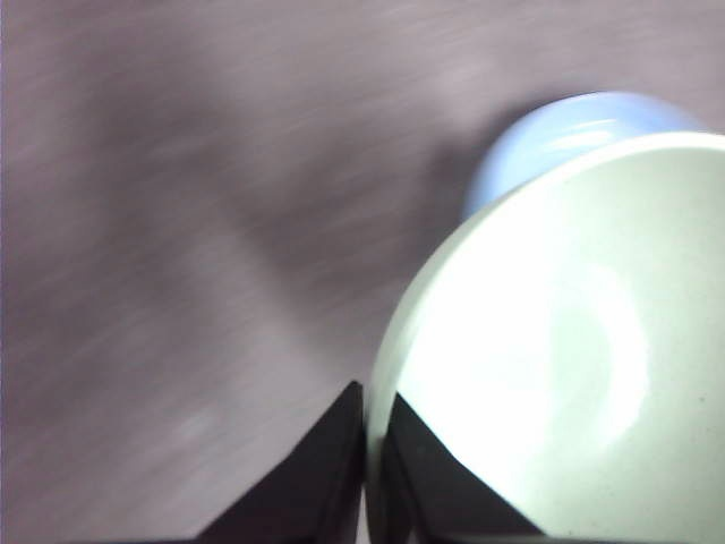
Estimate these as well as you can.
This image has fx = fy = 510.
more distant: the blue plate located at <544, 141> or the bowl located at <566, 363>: blue plate
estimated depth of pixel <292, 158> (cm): 29
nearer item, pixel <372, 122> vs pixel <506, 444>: pixel <506, 444>
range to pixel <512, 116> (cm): 34
